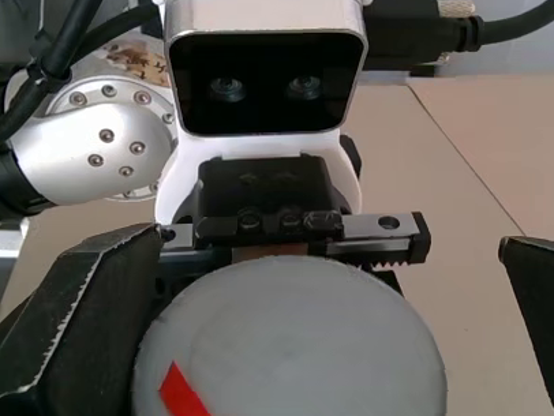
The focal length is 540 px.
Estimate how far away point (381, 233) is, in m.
0.130
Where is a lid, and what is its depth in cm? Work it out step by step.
Position in the image: (283, 392)
Opposite edges: (139, 353), (445, 404)
Apparent size = √((445 − 139)² + (404 − 353)²) = 310 px
Physical size ≈ 4.4 cm
Distance = focal length × physical size ÷ apparent size = 540 × 4.4 ÷ 310 = 7.7 cm
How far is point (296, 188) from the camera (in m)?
0.127
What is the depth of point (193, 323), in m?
0.080
